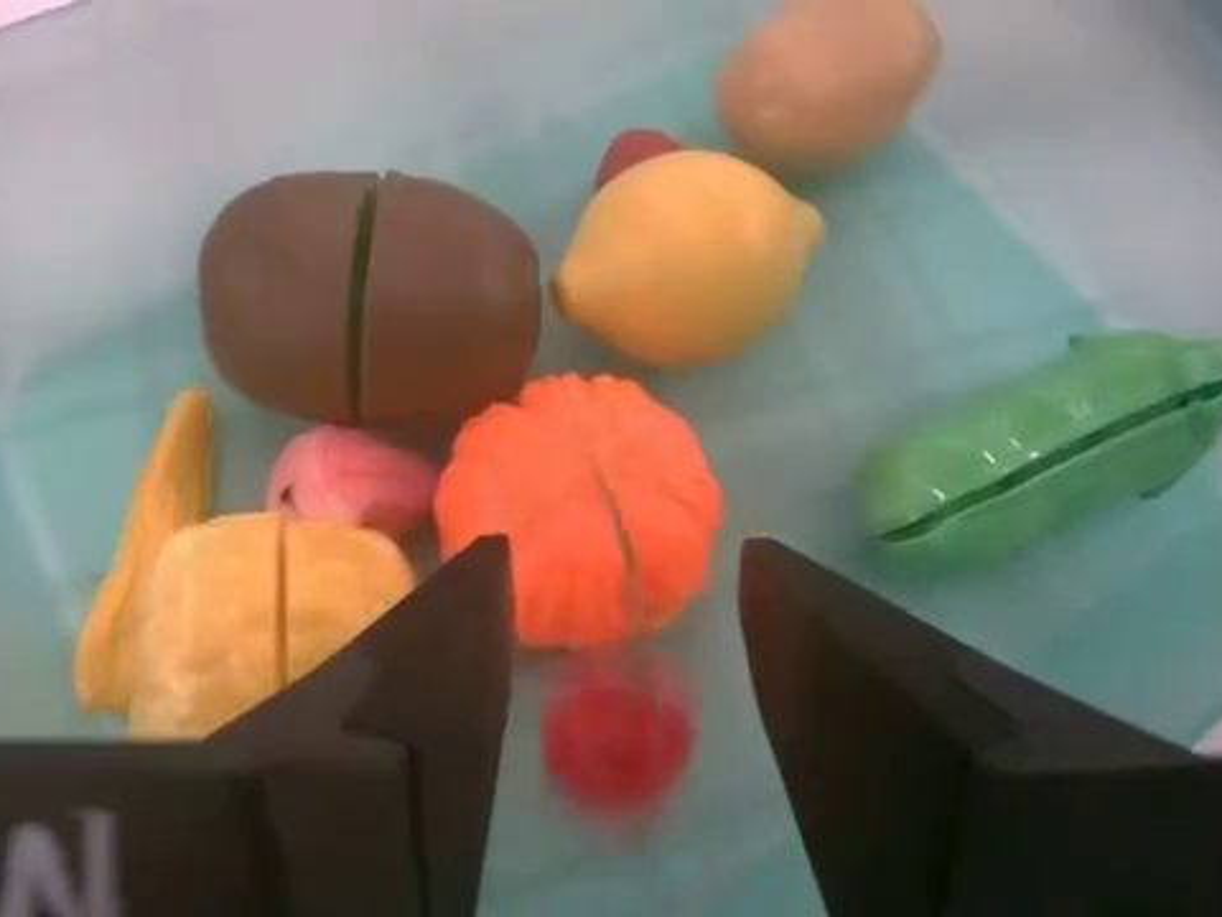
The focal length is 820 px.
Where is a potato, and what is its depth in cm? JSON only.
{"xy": [826, 75], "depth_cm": 18.2}
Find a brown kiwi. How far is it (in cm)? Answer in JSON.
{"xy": [367, 294], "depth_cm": 14.3}
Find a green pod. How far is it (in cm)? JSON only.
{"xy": [1050, 444], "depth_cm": 15.3}
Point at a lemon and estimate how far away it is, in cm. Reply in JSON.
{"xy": [691, 253], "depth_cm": 16.0}
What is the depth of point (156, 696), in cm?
12.1
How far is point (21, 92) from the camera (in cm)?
21.3
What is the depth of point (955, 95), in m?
0.225
